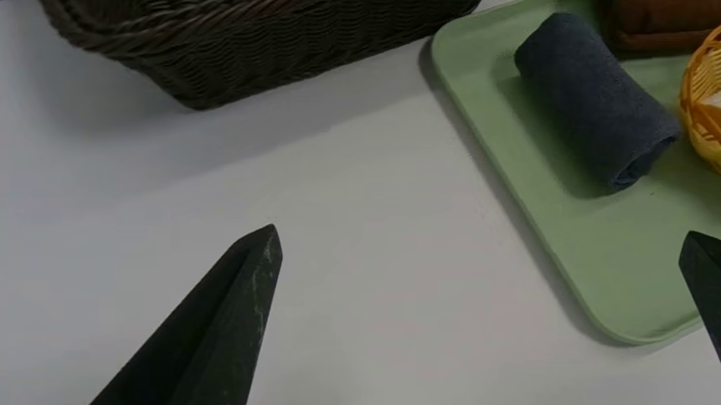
- Can the hand, opened 0.03 meters, get around the dark grey towel?
- No
- Please tell me how long the dark grey towel is. In meters, please. Use a full sentence.
- Measured along its longest side, the dark grey towel is about 0.116 meters.
